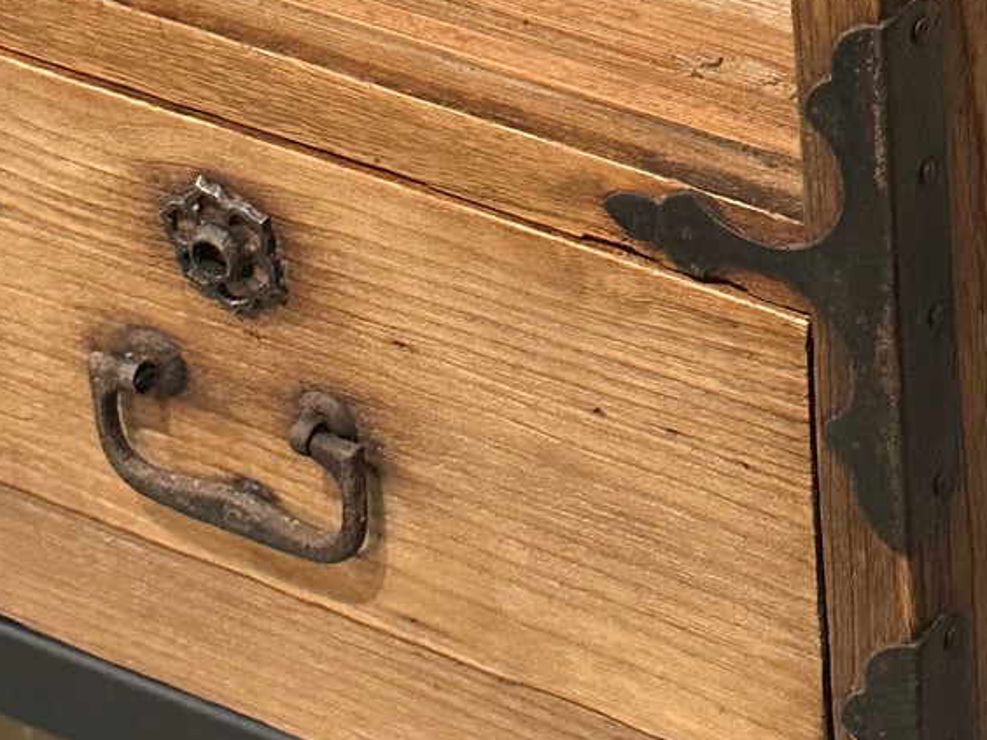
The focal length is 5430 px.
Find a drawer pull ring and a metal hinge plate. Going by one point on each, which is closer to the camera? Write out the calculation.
Drawer pull ring: pixel (235, 495), depth ≈ 152.2 cm
Metal hinge plate: pixel (861, 268), depth ≈ 137.9 cm
Compare the depths: 137.9 < 152.2
Answer: metal hinge plate
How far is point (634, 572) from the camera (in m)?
1.461
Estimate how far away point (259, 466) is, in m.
1.529
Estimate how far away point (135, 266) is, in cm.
152.7
